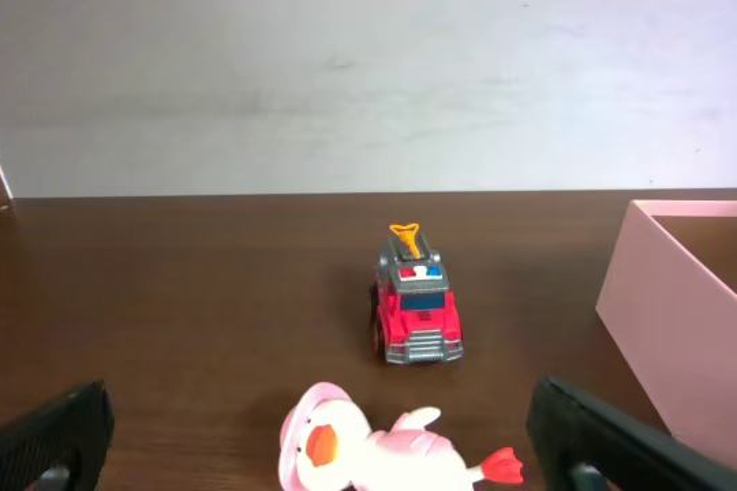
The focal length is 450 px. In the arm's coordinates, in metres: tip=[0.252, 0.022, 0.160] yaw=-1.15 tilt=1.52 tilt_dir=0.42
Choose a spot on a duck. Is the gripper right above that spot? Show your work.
Duck: pixel (362, 443)
Going straight down, the gripper lands: below the picture
Error right in the picture ≈ 0.015 m
Error up in the picture ≈ 0.089 m
Picture right, in the arm's axes = (cos(yaw), sin(yaw)) = (cos(-1.15), sin(-1.15)) = (0.408, -0.913)
Picture up, in the arm's axes = (-sin(yaw), cos(yaw)) = (0.913, 0.408)
Move = error right × picture right + error up × picture up = 0.015 × (0.408, -0.913) + 0.089 × (0.913, 0.408) = (0.087, 0.023) m
New position = tip + move = (0.252, 0.022) + (0.087, 0.023) = (0.339, 0.045) m
Distance to move = √(0.087² + 0.023²) = 0.090 m
Lined up (within 0.02 m)? 0.090 ≥ 0.02, so no
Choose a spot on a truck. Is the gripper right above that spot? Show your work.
Truck: pixel (415, 307)
Going straight down, the gripper lands: below the picture
Error right in the picture ≈ 0.062 m
Error up in the picture ≈ 0.198 m
Picture right, in the arm's axes = (cos(yaw), sin(yaw)) = (cos(-1.15), sin(-1.15)) = (0.408, -0.913)
Picture up, in the arm's axes = (-sin(yaw), cos(yaw)) = (0.913, 0.408)
Move = error right × picture right + error up × picture up = 0.062 × (0.408, -0.913) + 0.198 × (0.913, 0.408) = (0.206, 0.024) m
New position = tip + move = (0.252, 0.022) + (0.206, 0.024) = (0.458, 0.046) m
Distance to move = √(0.206² + 0.024²) = 0.207 m
Lined up (within 0.02 m)? 0.207 ≥ 0.02, so no
